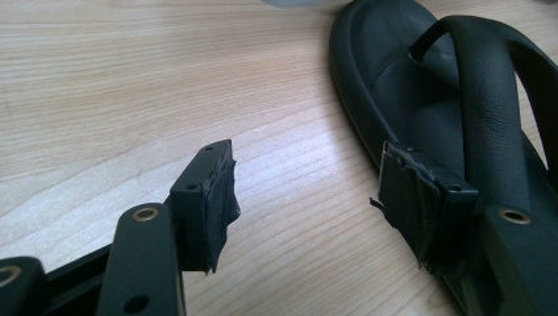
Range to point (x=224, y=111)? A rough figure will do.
16 cm

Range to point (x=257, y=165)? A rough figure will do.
15 cm

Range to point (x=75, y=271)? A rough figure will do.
6 cm

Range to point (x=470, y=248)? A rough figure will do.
7 cm

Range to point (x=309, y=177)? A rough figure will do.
16 cm

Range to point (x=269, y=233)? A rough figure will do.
14 cm

